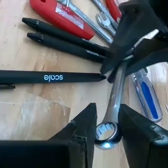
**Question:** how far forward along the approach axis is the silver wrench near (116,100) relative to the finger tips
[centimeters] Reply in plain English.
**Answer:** 1.5 cm in the pointing direction.

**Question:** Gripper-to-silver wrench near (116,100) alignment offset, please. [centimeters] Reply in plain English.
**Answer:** 0.8 cm to the right and 0.1 cm up, then it's aligned.

